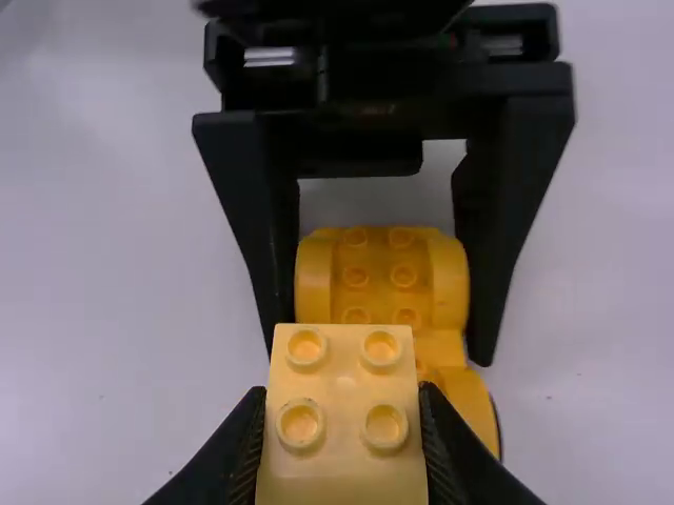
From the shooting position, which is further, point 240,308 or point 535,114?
point 240,308

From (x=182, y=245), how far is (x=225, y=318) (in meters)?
0.04

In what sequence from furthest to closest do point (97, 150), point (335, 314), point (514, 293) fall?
point (97, 150)
point (514, 293)
point (335, 314)

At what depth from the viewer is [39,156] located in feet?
0.70

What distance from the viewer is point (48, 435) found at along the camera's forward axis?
0.447ft

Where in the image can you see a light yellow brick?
[342, 463]

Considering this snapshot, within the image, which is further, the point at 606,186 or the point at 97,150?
the point at 97,150

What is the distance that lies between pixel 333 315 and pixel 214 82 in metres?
0.08

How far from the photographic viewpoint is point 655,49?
24.6 centimetres

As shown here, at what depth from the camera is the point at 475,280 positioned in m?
0.13

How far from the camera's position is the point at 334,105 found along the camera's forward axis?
0.11 meters

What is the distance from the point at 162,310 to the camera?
0.526ft

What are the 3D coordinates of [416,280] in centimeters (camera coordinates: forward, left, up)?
(13.3, -2.5, -0.7)

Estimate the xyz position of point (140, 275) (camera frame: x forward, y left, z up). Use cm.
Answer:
(17.0, 8.2, -0.7)

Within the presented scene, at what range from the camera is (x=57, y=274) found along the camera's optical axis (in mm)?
172

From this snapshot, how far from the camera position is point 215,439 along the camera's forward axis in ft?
0.22

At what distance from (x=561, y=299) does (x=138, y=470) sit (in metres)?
0.16

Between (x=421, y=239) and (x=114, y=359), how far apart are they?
0.12 m
